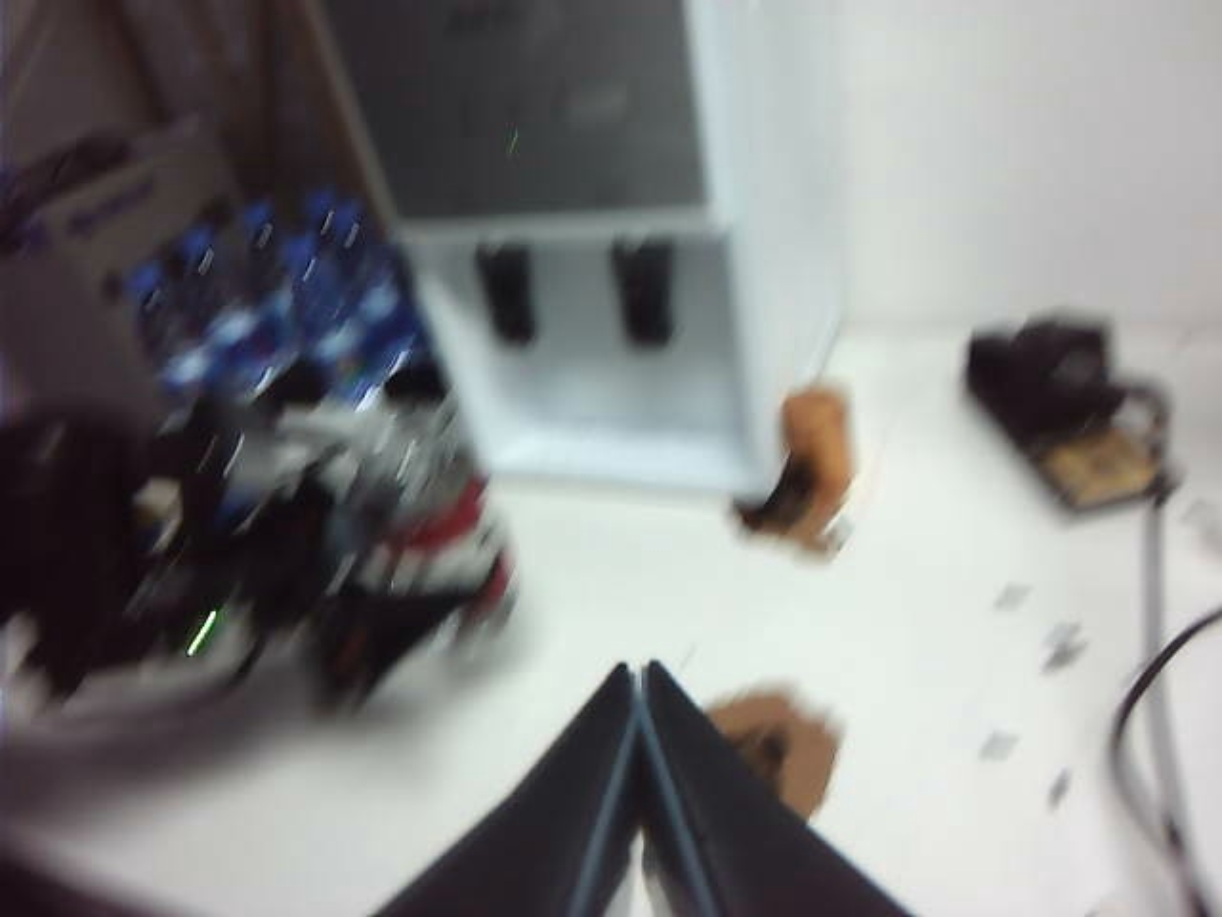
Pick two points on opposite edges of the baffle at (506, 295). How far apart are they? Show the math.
Actual size ≈ 3.4 cm
Edges: (484, 297), (532, 293)
Size in the image = √((532 - 484)² + (297 - 293)²) = 48 px
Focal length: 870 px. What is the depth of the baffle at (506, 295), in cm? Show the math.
Depth = focal length · actual size / size in the image = 870 · 3.4 / 48 = 61.6 cm
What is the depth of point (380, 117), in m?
0.536
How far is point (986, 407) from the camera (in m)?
0.657
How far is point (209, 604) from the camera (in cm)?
40.3
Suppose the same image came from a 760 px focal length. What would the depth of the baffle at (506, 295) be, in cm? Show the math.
Depth = focal length · actual size / size in the image = 760 · 3.4 / 48 = 53.8 cm
